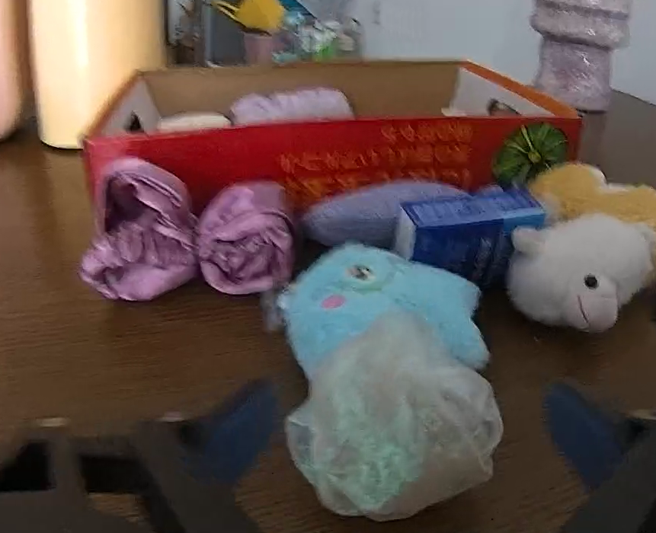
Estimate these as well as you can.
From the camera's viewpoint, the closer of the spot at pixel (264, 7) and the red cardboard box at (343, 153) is the red cardboard box at (343, 153).
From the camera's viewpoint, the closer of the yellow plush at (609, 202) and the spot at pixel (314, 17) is the yellow plush at (609, 202).
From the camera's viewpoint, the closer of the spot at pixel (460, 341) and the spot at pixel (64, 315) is the spot at pixel (460, 341).
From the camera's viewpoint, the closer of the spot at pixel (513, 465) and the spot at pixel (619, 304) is the spot at pixel (513, 465).
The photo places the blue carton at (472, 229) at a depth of 26 cm.
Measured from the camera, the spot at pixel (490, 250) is 27 cm away.
